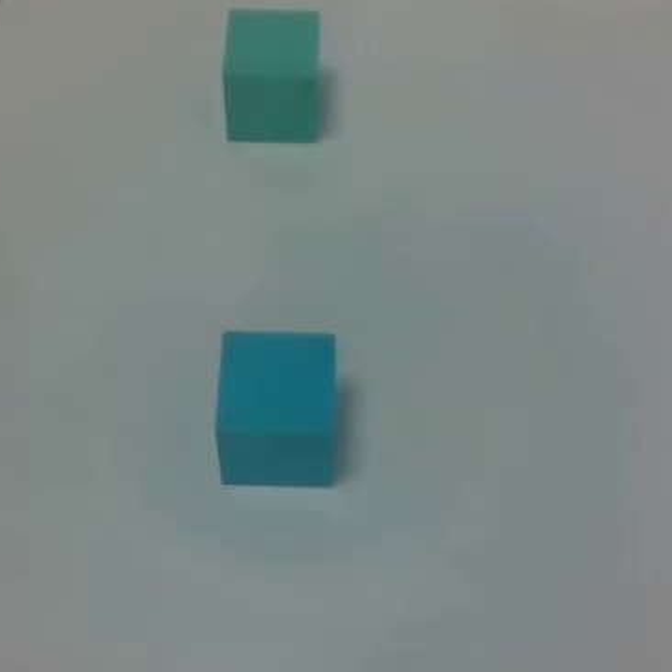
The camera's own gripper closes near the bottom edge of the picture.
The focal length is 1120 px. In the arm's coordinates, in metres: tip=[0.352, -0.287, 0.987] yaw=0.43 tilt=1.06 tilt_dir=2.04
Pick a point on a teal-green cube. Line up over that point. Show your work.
Teal-green cube: pixel (272, 74)
Spot straight below the gripper: below the picture
Offset right in the picture ≈ -0.003 m
Offset up in the picture ≈ 0.344 m
Picture right, in the arm's axes = (cos(yaw), sin(yaw)) = (cos(0.43), sin(0.43)) = (0.909, 0.417)
Picture up, in the arm's axes = (-sin(yaw), cos(yaw)) = (-0.417, 0.909)
Move = offset right × picture right + offset up × picture up = -0.003 × (0.909, 0.417) + 0.344 × (-0.417, 0.909) = (-0.146, 0.311) m
Target = tip + move = (0.352, -0.287) + (-0.146, 0.311) = (0.206, 0.024) m
Distance to move = √((-0.146)² + 0.311²) = 0.344 m
Already lined up (within 0.02 m)? 0.344 ≥ 0.02, so no
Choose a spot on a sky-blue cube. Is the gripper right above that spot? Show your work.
Sky-blue cube: pixel (278, 408)
Spot straight below the gripper: below the picture
Offset right in the picture ≈ -0.004 m
Offset up in the picture ≈ 0.173 m
Picture right, in the arm's axes = (cos(yaw), sin(yaw)) = (cos(0.43), sin(0.43)) = (0.909, 0.417)
Picture up, in the arm's axes = (-sin(yaw), cos(yaw)) = (-0.417, 0.909)
Move = offset right × picture right + offset up × picture up = -0.004 × (0.909, 0.417) + 0.173 × (-0.417, 0.909) = (-0.076, 0.156) m
Target = tip + move = (0.352, -0.287) + (-0.076, 0.156) = (0.276, -0.131) m
Distance to move = √((-0.076)² + 0.156²) = 0.174 m
Lined up (within 0.02 m)? 0.174 ≥ 0.02, so no
